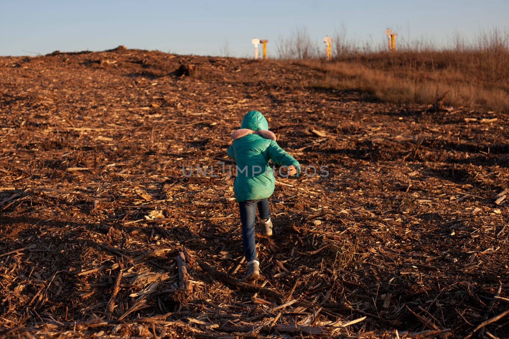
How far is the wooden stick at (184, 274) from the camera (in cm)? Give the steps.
Opposite edges: (182, 251), (185, 290)
True span ≈ 31.6 cm
Apparent span = sqrt((185 - 182)^2 + (290 - 251)^2) = 39 px
Focal length ≈ 430 px
Depth = focal length * true span / apparent span = 430 * 31.6 / 39 = 348.4 cm
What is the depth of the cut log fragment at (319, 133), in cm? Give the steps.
Opposite edges: (310, 130), (327, 137)
True span ≈ 35.2 cm
Apparent span = sqrt((327 - 310)^2 + (137 - 130)^2) = 18 px
Depth = focal length * true span / apparent span = 430 * 35.2 / 18 = 840.9 cm
